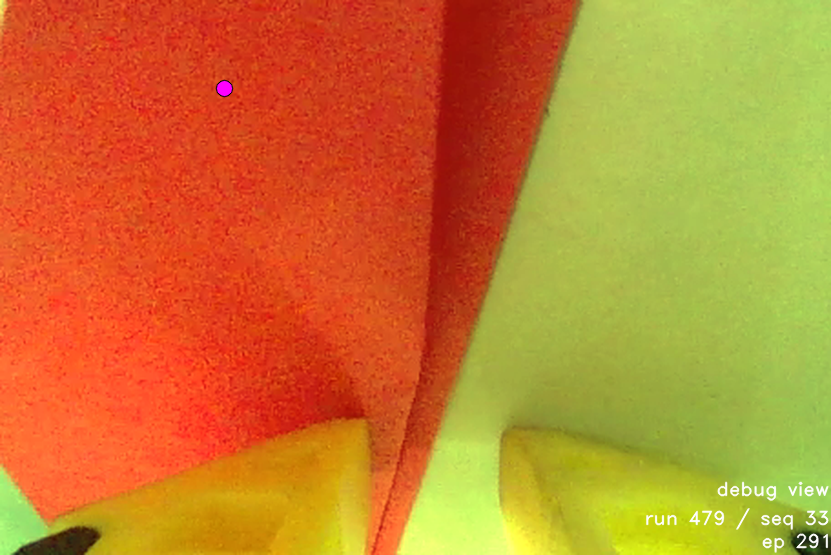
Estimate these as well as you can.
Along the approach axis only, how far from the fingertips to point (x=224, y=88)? around 12 millimetres
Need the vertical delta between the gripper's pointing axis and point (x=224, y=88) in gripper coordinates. up by 46 millimetres
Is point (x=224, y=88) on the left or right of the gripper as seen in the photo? left
